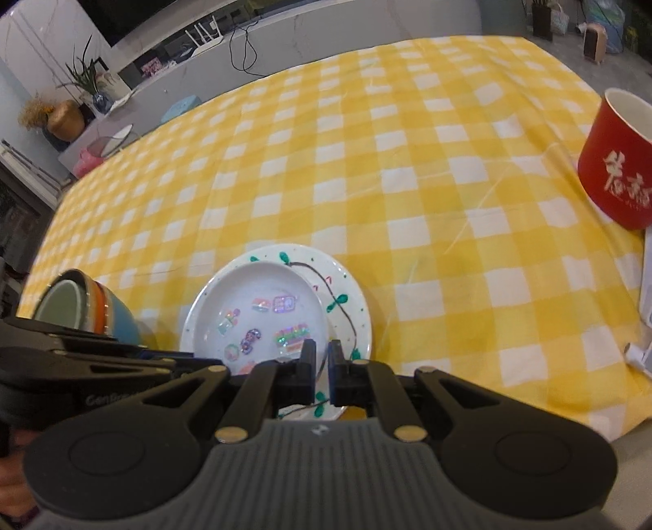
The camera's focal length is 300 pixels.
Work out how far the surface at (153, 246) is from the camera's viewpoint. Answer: Around 12.9 inches.
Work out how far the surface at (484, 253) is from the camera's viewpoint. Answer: Around 7.8 inches.
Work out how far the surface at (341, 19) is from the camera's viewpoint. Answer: Around 45.3 inches.
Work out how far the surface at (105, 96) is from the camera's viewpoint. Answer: Around 59.2 inches.
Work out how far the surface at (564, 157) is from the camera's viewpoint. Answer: Around 7.8 inches.
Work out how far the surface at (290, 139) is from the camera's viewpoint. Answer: Around 13.2 inches.
